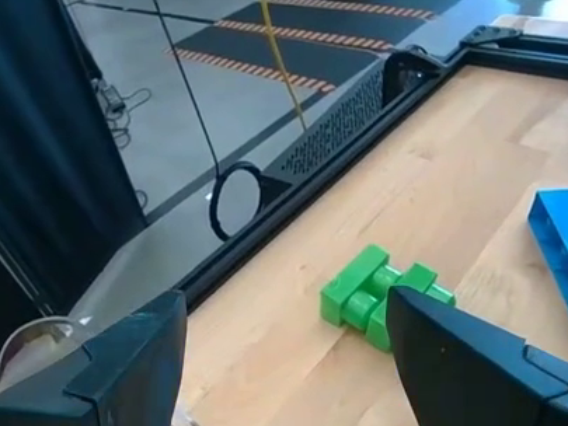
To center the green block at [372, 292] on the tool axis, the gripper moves 9 cm to the right and 10 cm down.
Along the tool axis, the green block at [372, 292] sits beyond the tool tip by 21 cm.
